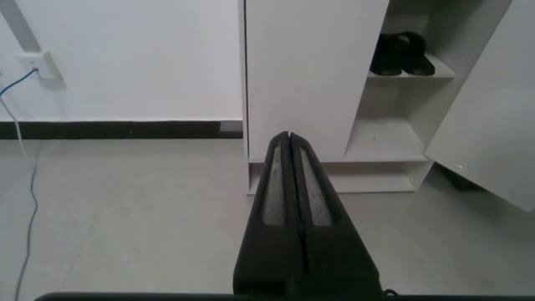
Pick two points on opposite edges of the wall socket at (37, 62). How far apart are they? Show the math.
Real size ≈ 7.6 cm
Opposite edges: (37, 52), (39, 78)
Size in the image = sqrt((39 - 37)^2 + (78 - 52)^2) = 26 px
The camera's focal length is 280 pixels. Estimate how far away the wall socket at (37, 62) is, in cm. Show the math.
Depth = focal length * real size / size in the image = 280 * 7.6 / 26 = 81.8 cm
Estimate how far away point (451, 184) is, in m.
0.874
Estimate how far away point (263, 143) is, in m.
0.664
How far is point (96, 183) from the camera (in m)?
0.848
